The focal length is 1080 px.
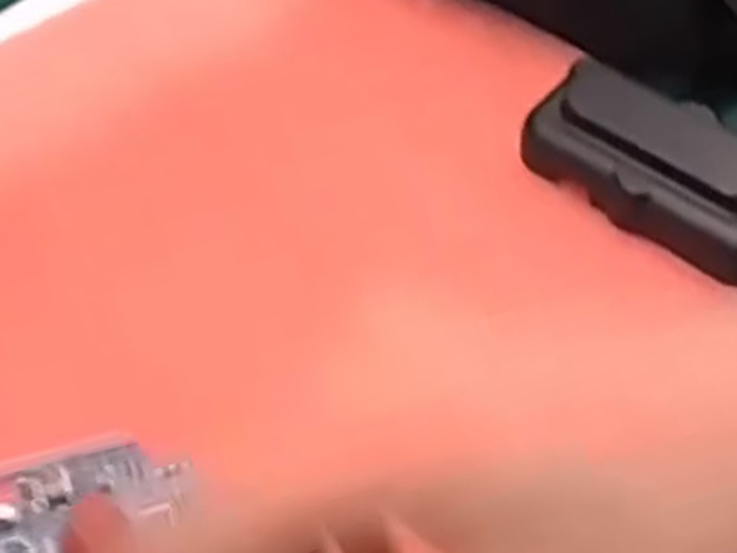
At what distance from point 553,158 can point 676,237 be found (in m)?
0.055

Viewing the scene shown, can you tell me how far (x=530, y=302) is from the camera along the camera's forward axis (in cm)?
37.0

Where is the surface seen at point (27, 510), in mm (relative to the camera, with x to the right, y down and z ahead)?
(-90, 63, 310)

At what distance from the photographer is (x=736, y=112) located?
41.7 centimetres

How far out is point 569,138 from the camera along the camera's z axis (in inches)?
14.83

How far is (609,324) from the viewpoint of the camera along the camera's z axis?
35.3cm

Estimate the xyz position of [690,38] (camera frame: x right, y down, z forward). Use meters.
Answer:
(0.125, -0.092, 0.401)

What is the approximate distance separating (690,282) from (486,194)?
89mm

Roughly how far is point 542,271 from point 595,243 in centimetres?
2.1

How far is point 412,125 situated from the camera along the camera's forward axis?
430mm

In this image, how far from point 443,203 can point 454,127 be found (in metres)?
0.035

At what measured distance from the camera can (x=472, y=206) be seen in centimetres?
40.4

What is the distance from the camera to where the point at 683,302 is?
1.140 feet

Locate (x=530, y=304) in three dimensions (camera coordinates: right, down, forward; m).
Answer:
(0.057, 0.010, 0.369)

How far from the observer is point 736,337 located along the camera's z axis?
33.2 cm

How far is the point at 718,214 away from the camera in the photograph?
348 millimetres
